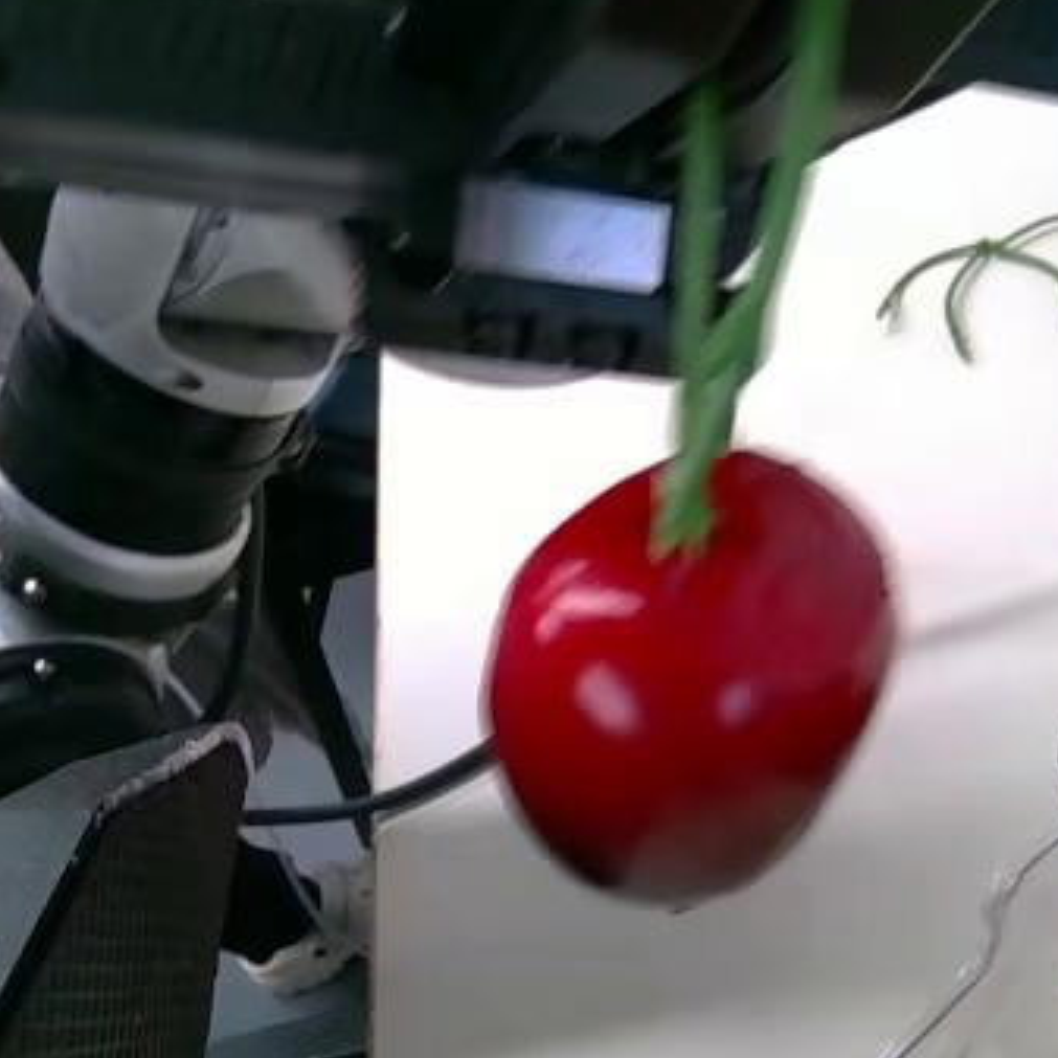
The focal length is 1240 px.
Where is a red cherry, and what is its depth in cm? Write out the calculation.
Location: (685, 698)
Edges: (580, 873), (784, 465)
Apparent span = √((784 - 580)² + (873 - 465)²) = 456 px
True span ≈ 3.2 cm
Depth = focal length · true span / apparent span = 1240 · 3.2 / 456 = 8.7 cm
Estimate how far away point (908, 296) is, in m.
0.393
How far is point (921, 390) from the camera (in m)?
0.368
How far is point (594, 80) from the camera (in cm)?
7.4
